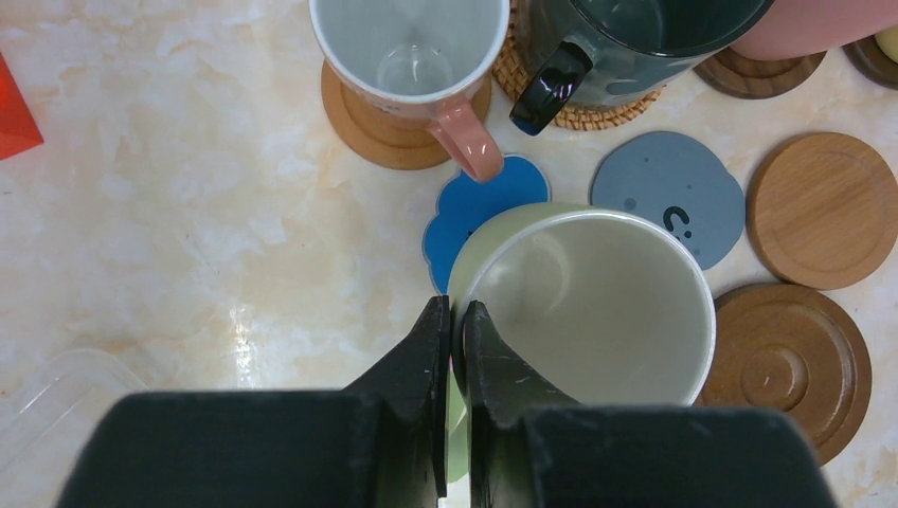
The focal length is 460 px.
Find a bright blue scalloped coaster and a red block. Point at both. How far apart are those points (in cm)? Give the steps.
Bright blue scalloped coaster: pixel (472, 201), depth ~ 25.1 cm
Red block: pixel (27, 132), depth ~ 23.0 cm
Offset in the image plane ~ 23.0 cm
Depth offset = 25.1 - 23.0 = 2.1 cm
Straight-line distance = sqrt(offset in the image plane**2 + depth offset**2) = sqrt(23.0**2 + 2.1**2) = 23.1 cm
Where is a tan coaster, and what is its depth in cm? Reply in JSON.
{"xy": [391, 140], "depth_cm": 24.3}
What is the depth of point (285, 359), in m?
0.248
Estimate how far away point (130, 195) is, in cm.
24.0
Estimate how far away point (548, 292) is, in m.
0.197
